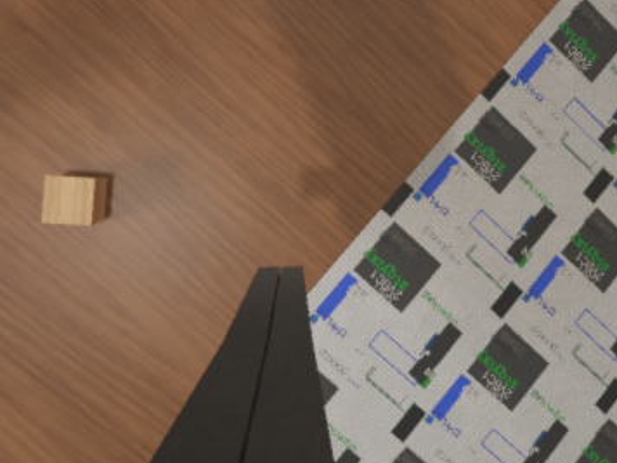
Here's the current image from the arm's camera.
If you measured from the camera, how much farther would pixel [572, 21] be than the block near [73, 200]?
29.5 inches.
If you measured from the camera, how much farther would pixel [479, 233] be than pixel [97, 387]?
28.2 inches.
If you measured from the camera, how much farther would pixel [491, 158] be than pixel [110, 344]?
27.7 inches.
